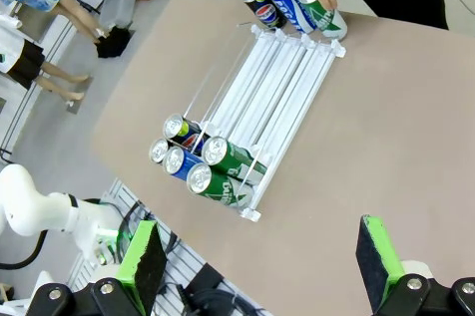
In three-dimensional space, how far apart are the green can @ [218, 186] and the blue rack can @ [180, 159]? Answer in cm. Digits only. 8.9
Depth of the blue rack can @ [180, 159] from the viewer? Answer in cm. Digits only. 62.0
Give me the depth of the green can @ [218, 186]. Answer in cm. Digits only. 58.5
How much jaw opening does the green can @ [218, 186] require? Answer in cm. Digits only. 4.4
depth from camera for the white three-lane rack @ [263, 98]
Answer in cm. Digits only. 76.1
